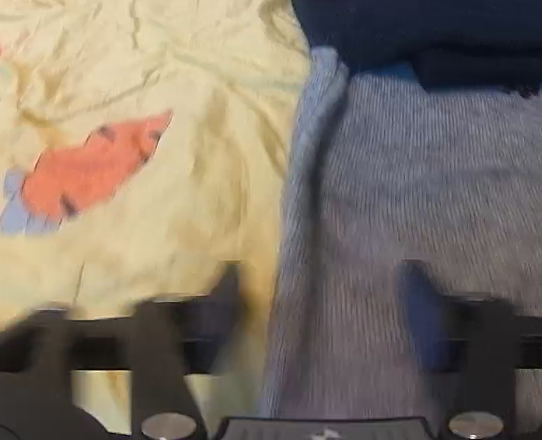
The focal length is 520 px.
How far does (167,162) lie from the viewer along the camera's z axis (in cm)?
21.8

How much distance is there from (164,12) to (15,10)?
0.468 ft

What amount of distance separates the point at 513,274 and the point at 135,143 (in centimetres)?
16.7

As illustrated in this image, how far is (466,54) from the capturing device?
0.788 feet

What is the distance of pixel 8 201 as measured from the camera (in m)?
0.209

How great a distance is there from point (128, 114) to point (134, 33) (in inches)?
3.58

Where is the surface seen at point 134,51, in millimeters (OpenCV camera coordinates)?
(-84, -99, 295)

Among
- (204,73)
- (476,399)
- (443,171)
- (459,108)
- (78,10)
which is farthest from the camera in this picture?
(78,10)

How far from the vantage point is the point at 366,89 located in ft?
0.787

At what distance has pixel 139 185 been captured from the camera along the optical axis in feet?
0.689

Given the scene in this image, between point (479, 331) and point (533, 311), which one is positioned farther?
point (533, 311)

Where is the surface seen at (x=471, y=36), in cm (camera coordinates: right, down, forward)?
(10.3, -9.3, 24.3)

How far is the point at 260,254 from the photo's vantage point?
0.592 feet

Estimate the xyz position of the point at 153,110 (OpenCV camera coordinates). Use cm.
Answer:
(-5.8, -5.2, 24.8)

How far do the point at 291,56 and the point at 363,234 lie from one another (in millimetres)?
134

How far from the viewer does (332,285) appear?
166 mm

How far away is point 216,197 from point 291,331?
7.0 centimetres

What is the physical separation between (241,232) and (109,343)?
0.330ft

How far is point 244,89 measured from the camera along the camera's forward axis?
0.845 feet

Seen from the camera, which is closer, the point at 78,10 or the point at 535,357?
the point at 535,357

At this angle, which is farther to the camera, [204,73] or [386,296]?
[204,73]

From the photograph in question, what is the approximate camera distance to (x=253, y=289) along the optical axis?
0.559 feet

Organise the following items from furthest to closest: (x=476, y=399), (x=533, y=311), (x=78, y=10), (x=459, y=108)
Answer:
(x=78, y=10), (x=459, y=108), (x=533, y=311), (x=476, y=399)
